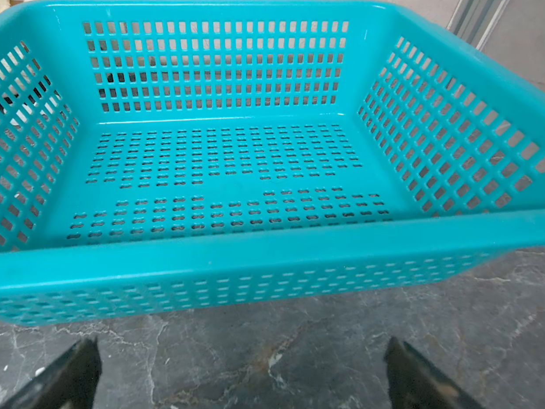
> Robot, how far forward along the tool axis is the teal basket at (250, 259) from your fingertips (metres)? Use a full sentence.
Counting only the direction the gripper points, the teal basket at (250, 259) is ahead of the jaw tips by 0.014 meters.
> For the tool to point directly at the teal basket at (250, 259), does it move up or down in the camera picture? Use a full sentence.
From the wrist cam's viewpoint, getting the tool on the teal basket at (250, 259) means going up.
